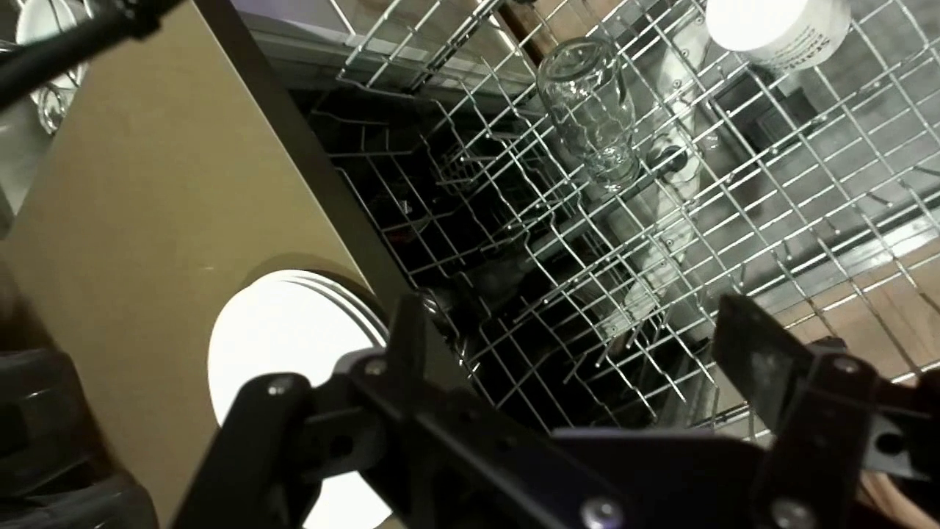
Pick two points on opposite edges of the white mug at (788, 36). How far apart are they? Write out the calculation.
Physical span ~ 12.3 cm
Opposite edges: (710, 36), (847, 36)
Span in the image = 847 - 710 = 137 px
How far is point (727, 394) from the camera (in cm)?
60.4
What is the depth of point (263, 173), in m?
0.42
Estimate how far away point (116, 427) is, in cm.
62.9
